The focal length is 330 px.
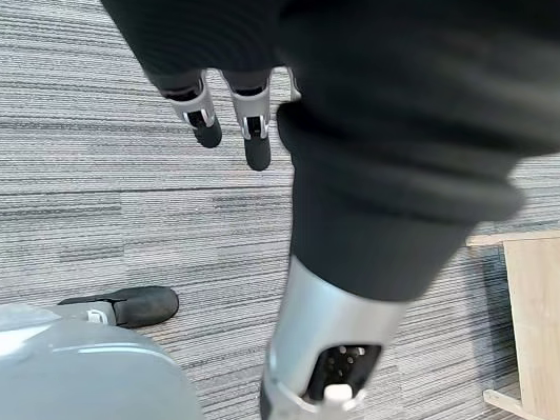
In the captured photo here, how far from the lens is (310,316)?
73 mm

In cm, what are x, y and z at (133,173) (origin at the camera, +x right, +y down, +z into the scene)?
(-24.7, -6.2, 56.5)

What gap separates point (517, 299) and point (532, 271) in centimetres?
7.1

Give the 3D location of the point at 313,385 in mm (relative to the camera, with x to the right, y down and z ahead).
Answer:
(8, 44, 82)

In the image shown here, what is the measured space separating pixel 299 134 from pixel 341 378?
6.0 centimetres

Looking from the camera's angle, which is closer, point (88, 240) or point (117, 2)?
point (117, 2)

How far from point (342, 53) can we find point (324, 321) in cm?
5.3

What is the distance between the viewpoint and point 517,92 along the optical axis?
4.8 cm

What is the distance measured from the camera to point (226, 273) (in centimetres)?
58.1

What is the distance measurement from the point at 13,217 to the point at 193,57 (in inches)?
22.65

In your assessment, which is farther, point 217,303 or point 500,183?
point 217,303

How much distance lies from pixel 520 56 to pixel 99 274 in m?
0.598

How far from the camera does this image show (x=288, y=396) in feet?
0.283

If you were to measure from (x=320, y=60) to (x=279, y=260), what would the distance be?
1.897ft

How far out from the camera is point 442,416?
72.9 cm

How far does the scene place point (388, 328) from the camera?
0.074m

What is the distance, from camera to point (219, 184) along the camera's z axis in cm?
59.7

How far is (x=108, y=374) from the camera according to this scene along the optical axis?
0.154 meters

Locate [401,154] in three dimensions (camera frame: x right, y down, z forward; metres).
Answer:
(0.021, -0.010, 0.056)

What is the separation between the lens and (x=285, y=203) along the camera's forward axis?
0.638 meters

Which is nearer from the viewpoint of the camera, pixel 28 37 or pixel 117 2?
pixel 117 2
